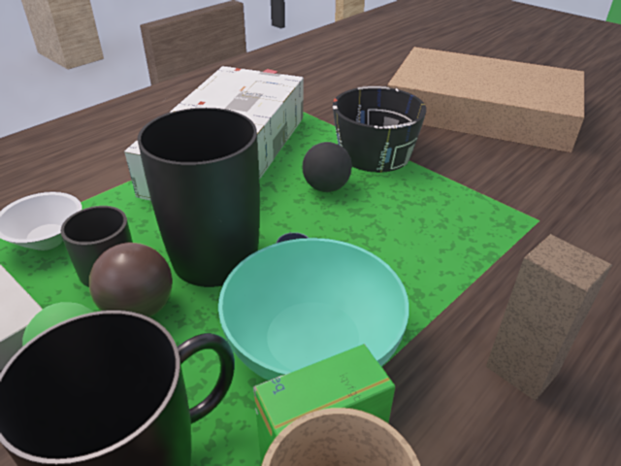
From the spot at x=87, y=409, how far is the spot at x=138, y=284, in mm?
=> 101 millimetres
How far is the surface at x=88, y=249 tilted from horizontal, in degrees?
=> 90°
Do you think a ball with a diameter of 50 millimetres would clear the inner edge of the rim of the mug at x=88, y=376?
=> Yes
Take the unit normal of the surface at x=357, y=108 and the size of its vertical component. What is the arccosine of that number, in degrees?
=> 80°
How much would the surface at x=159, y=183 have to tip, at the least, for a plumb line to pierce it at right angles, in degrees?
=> 89°
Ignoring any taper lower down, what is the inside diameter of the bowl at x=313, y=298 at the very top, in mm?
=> 141 millimetres
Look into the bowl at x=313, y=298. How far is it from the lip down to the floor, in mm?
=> 44 millimetres
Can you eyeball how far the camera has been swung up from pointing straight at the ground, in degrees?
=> 51°
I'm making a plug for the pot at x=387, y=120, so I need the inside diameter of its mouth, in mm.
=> 104 millimetres
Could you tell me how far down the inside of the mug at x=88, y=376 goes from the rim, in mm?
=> 107 millimetres
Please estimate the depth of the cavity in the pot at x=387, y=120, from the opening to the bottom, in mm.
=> 62 millimetres
